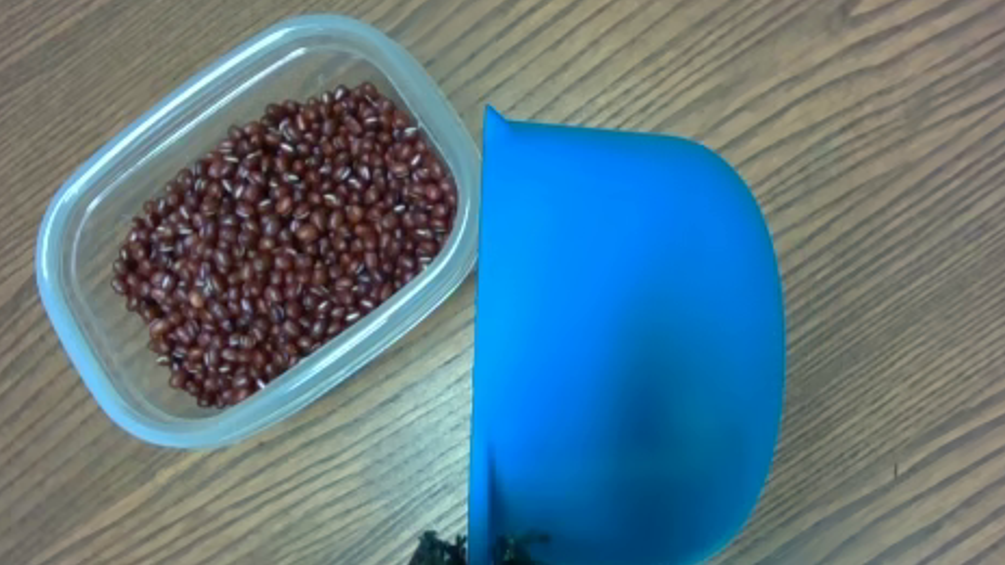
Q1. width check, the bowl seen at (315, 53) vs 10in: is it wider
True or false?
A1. false

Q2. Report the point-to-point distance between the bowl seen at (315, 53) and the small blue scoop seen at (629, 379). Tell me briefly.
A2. Just about 8.3in.

